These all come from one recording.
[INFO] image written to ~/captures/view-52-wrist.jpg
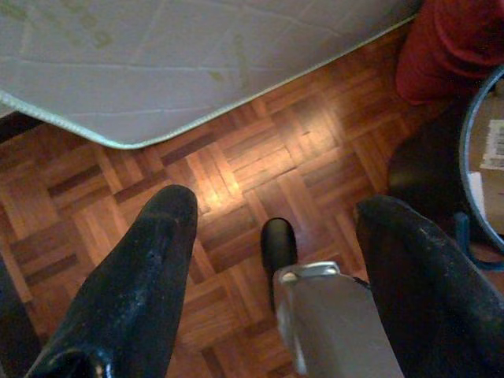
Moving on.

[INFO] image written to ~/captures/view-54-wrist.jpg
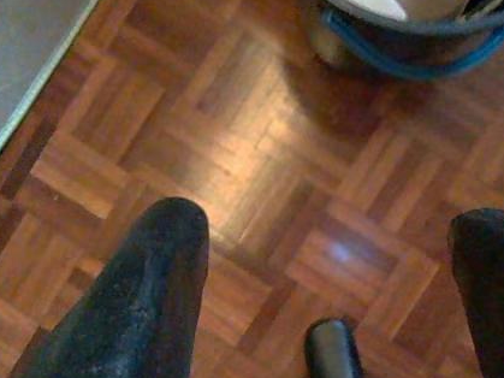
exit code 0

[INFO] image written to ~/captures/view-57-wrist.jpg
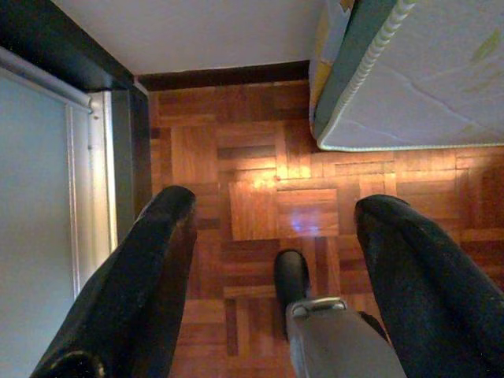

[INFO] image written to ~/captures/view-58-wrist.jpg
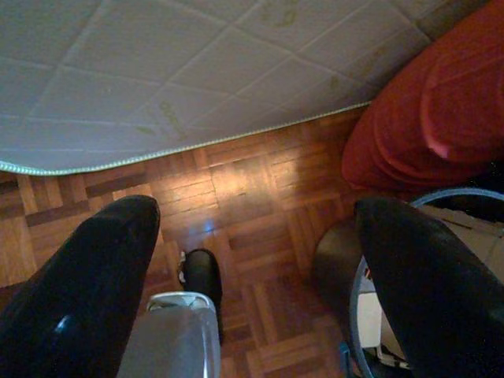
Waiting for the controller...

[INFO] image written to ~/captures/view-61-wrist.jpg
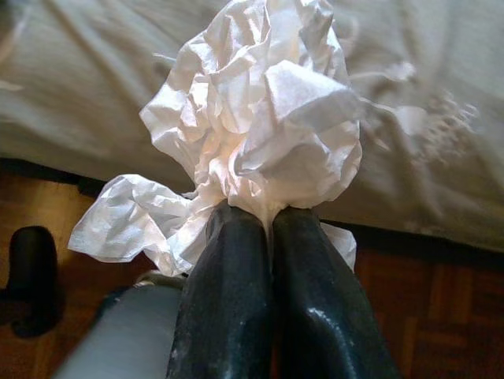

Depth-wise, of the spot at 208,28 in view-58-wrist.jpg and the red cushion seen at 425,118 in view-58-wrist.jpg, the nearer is the spot at 208,28 in view-58-wrist.jpg.
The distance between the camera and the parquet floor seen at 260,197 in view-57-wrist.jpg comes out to 675 millimeters.
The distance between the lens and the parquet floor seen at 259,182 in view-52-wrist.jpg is 675 millimeters.
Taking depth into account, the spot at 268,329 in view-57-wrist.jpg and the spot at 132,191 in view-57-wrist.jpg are 397 millimeters apart.
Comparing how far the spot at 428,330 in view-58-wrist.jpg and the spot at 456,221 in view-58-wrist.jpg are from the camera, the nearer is the spot at 428,330 in view-58-wrist.jpg.
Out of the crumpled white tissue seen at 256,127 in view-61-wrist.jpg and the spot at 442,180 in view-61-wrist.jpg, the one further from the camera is the spot at 442,180 in view-61-wrist.jpg.
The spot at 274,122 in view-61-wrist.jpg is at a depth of 71 millimeters.
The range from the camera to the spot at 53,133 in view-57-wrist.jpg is 511 millimeters.
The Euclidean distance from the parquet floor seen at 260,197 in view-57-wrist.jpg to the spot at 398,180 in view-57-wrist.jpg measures 292 millimeters.
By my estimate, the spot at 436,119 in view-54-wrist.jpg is 637 millimeters from the camera.
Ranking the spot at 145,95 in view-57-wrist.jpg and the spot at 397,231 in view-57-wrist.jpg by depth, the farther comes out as the spot at 145,95 in view-57-wrist.jpg.
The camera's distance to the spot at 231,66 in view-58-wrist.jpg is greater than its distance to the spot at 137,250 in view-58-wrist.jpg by 253 millimeters.
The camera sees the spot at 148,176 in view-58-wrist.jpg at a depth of 635 millimeters.
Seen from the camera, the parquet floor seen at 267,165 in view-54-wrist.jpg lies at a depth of 664 millimeters.
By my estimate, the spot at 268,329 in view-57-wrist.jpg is 665 millimeters from the camera.
